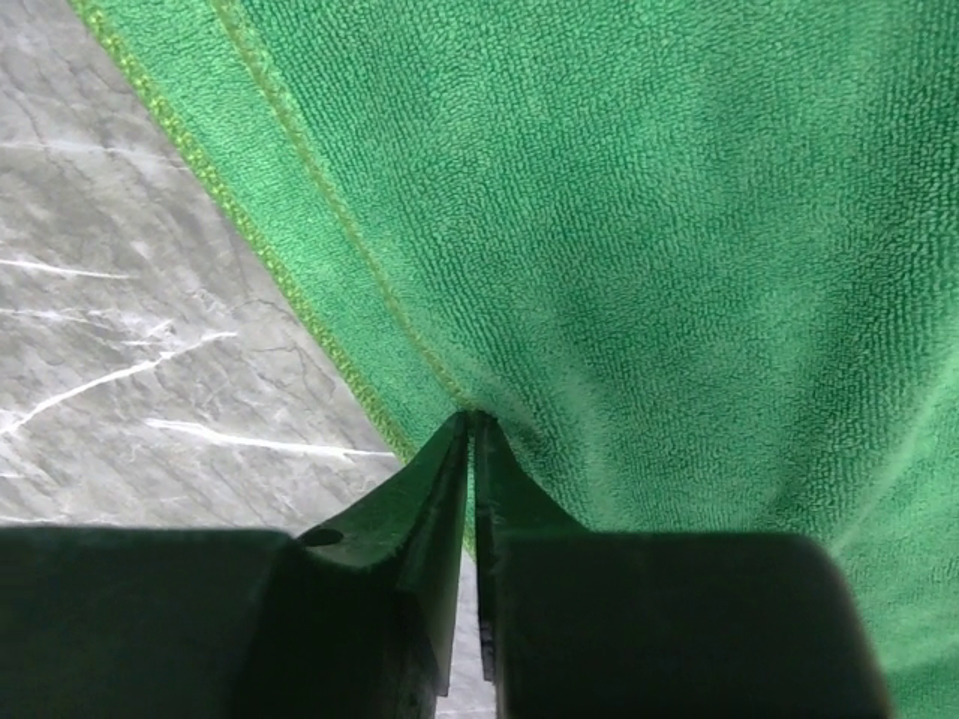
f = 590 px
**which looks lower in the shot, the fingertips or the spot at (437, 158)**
the fingertips

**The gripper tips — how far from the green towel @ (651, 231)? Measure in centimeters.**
6.7

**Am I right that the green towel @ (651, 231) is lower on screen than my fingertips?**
no

